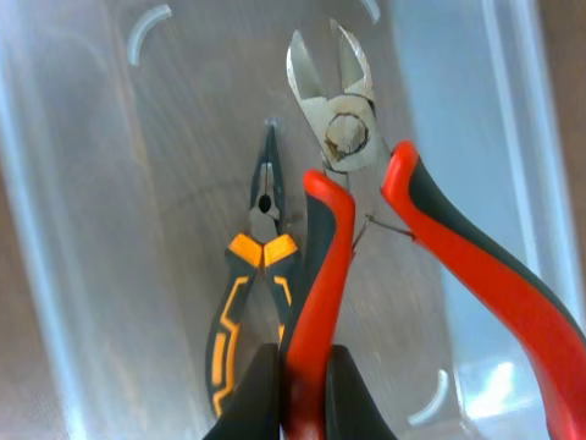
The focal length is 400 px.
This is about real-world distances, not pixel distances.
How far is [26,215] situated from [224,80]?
143 millimetres

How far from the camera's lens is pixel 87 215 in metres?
0.237

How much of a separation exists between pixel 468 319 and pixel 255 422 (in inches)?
8.99

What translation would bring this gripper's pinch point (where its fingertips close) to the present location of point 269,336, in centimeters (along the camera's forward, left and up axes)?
(15.0, 1.6, -3.7)

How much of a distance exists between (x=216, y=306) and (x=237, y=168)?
0.279 ft

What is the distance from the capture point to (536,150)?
0.831 feet

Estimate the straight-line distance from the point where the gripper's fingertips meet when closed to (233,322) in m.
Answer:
0.150

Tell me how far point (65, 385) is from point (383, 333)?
7.75 inches

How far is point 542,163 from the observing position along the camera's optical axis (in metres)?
0.254

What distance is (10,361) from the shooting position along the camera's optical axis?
23.7 centimetres

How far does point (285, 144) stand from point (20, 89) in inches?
6.28

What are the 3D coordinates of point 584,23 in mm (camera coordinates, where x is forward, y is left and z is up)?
(255, -192, 129)

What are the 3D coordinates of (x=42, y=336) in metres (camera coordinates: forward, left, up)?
(0.238, 0.150, -0.070)

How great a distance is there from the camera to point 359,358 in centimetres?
24.9

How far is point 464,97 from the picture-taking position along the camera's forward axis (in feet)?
0.818

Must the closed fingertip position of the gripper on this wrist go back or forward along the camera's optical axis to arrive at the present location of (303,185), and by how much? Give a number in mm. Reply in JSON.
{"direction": "forward", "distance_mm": 149}

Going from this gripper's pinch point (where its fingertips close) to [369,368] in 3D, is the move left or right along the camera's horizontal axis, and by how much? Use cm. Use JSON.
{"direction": "right", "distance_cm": 4.7}

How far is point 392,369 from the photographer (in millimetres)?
250

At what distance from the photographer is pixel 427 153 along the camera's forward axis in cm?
24.8

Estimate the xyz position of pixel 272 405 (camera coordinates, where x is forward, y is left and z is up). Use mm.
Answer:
(72, 4, -33)

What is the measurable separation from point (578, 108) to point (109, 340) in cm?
33.4

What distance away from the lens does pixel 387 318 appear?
0.250 metres
